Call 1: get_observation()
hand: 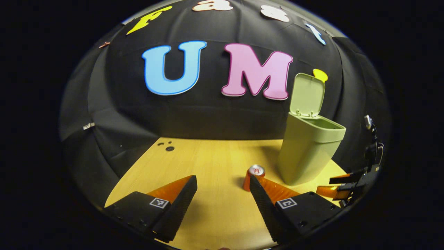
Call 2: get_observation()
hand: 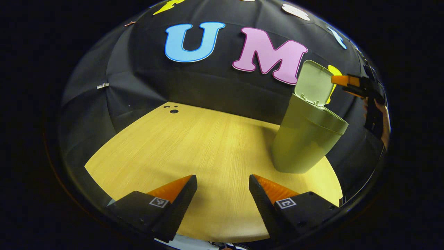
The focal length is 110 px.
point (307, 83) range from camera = 31 cm
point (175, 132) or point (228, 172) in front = Point (228, 172)
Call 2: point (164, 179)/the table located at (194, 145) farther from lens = The table located at (194, 145)
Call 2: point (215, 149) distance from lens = 44 cm
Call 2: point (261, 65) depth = 45 cm
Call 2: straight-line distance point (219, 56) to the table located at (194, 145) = 50 cm
